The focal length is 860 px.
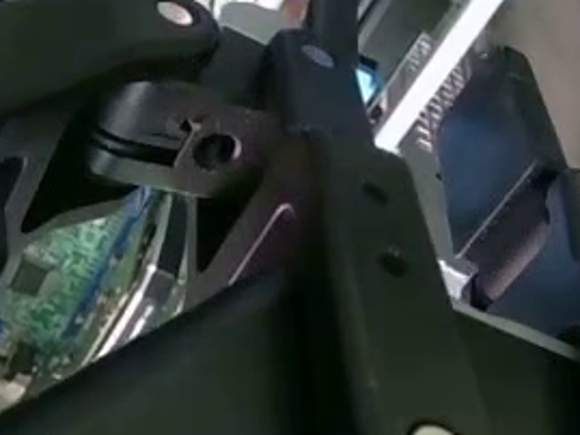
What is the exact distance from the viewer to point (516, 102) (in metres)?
0.14

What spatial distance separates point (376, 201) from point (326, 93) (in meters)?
0.02

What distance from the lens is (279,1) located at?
18.6 centimetres

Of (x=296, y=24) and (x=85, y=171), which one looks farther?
(x=296, y=24)

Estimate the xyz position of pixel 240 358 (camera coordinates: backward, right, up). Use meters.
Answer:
(-0.076, -0.004, -0.012)

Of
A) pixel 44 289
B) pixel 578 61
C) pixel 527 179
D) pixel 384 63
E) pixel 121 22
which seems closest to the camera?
pixel 121 22

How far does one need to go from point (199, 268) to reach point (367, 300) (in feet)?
0.12

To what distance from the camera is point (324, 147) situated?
0.311ft

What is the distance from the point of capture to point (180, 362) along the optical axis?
0.07 meters

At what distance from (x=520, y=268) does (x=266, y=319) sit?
5.3cm

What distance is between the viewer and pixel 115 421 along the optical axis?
0.07 meters

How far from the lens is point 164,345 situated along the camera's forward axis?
0.07 meters

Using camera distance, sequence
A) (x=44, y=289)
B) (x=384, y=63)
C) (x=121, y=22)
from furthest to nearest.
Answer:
(x=44, y=289) → (x=384, y=63) → (x=121, y=22)

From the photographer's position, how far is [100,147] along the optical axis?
0.10m

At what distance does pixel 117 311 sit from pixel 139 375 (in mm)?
274

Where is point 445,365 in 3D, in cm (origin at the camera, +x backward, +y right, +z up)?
(-7.5, 1.3, -1.3)

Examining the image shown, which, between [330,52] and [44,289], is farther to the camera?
[44,289]

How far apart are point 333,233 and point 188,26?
40mm

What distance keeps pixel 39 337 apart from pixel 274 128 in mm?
367

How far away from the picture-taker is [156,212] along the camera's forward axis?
0.36 meters

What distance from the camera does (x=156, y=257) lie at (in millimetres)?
328

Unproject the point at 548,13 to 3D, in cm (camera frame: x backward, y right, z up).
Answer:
(-28.5, 9.0, 7.0)
